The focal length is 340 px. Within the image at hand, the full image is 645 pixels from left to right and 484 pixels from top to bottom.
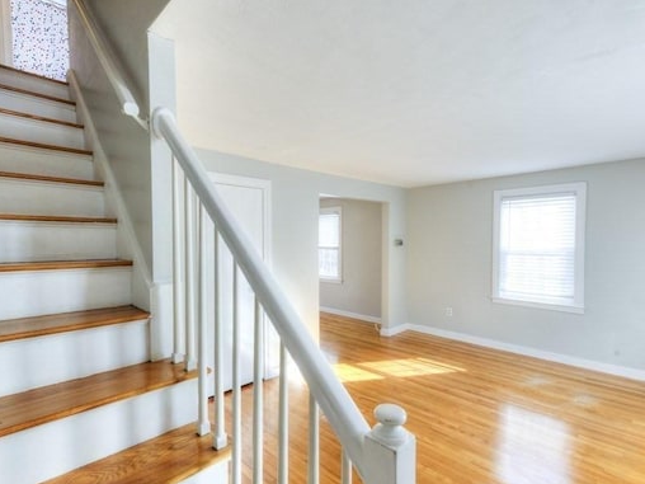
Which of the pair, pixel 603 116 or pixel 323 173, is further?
pixel 323 173

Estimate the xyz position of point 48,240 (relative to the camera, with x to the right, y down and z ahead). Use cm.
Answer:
(-115, 0, 143)

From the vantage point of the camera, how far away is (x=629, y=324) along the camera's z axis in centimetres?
358

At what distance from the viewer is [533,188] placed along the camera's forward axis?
13.8ft

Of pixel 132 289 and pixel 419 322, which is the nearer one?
pixel 132 289

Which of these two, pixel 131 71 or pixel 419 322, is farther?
pixel 419 322

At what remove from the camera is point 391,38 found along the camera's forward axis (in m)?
1.40

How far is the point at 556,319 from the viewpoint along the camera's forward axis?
4.04 metres

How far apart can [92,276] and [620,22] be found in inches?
88.5

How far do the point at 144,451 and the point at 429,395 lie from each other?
2.73 m

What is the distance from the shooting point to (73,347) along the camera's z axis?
113 centimetres

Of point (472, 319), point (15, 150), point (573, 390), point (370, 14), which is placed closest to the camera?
point (370, 14)

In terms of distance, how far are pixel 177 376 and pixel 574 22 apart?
6.30ft

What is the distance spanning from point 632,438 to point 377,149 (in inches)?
117

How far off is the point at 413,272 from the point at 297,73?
168 inches

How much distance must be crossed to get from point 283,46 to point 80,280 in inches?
50.0

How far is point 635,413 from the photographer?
2.86 m

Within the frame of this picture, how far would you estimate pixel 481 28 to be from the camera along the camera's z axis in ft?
4.35

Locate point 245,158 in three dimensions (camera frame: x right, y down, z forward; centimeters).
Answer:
(-77, -83, 342)

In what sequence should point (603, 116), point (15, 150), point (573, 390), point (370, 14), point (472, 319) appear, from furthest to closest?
point (472, 319), point (573, 390), point (603, 116), point (15, 150), point (370, 14)

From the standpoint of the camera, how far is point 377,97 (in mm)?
1999

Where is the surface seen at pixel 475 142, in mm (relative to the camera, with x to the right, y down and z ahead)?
(1310, -847, 2951)

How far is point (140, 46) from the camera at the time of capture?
1389 mm
